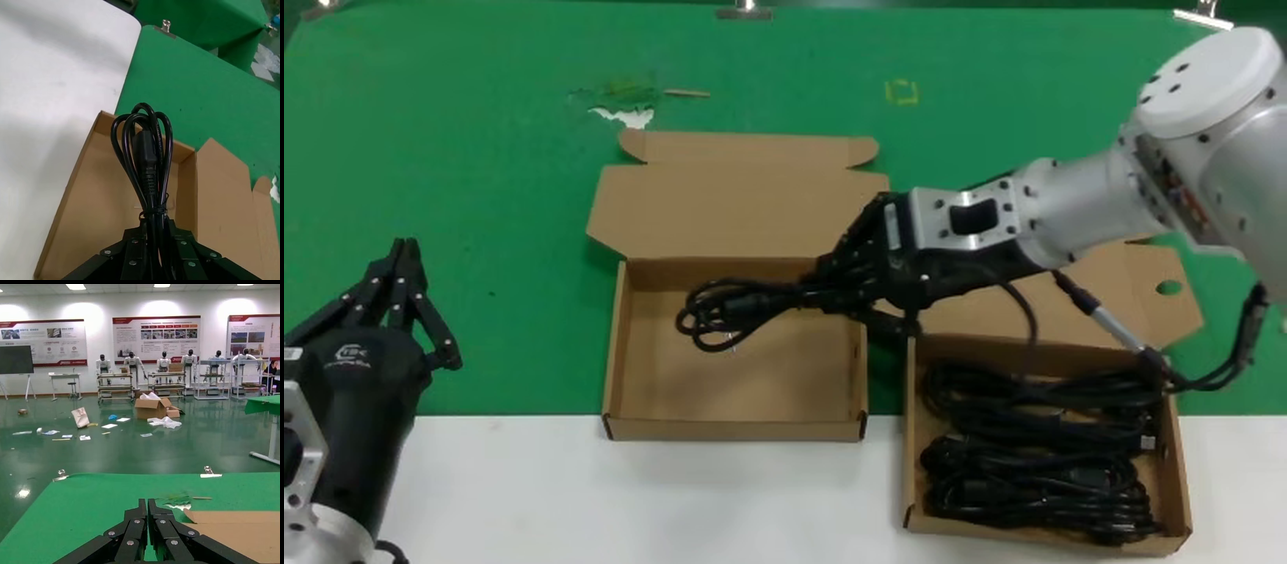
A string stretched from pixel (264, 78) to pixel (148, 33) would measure 2.43 m.
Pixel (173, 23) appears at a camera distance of 1.06 m.
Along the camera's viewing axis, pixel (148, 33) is 0.64 m out.
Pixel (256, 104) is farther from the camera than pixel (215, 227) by 0.33 m.
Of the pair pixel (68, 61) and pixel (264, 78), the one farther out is pixel (264, 78).
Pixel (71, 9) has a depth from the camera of 0.56 m.
